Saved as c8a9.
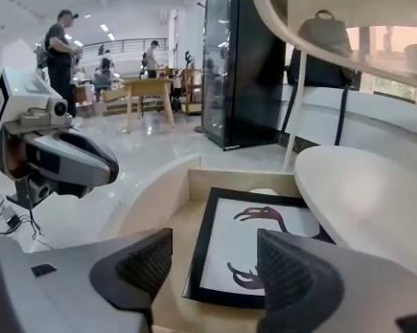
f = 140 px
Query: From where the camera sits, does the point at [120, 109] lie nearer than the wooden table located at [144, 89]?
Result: nope
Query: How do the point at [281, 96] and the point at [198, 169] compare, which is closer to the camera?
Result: the point at [198, 169]
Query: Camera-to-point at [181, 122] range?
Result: 166.4 cm
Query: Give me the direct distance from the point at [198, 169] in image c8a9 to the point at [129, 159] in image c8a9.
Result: 62.6 cm
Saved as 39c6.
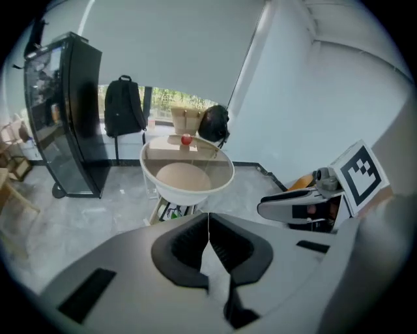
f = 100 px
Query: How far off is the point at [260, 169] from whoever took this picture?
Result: 185.8 cm
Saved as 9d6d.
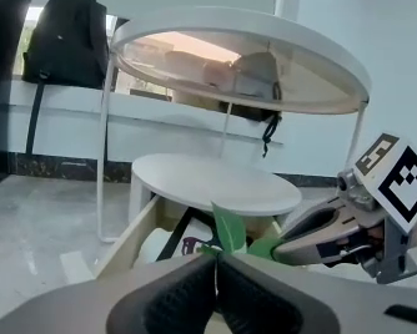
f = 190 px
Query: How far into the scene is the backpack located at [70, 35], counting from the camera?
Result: 57.2 cm
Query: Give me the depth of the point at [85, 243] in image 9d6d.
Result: 41.6 cm
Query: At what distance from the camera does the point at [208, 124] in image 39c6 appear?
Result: 97.0 cm
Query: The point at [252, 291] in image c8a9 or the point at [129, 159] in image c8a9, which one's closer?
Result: the point at [252, 291] in image c8a9
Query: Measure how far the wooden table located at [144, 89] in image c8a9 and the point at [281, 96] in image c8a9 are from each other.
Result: 114.3 cm
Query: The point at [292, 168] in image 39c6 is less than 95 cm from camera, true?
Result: nope
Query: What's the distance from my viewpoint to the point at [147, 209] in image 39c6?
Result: 68.6 cm
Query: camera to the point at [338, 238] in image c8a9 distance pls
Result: 9.7 cm
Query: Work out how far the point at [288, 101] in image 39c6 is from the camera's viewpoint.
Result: 113.3 cm
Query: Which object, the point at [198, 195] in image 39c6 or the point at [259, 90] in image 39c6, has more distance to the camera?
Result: the point at [259, 90] in image 39c6
